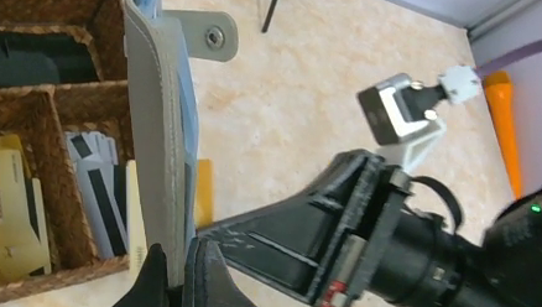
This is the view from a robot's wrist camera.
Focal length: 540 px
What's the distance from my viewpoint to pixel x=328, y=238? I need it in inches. approx. 13.1 inches
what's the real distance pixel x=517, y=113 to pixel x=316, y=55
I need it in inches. approx. 17.5 inches
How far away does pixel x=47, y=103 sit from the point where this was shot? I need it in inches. approx. 16.5 inches
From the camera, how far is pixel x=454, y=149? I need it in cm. approx. 86.9 centimeters
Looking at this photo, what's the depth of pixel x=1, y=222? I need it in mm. approx. 409 millimeters
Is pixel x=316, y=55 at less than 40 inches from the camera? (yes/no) yes
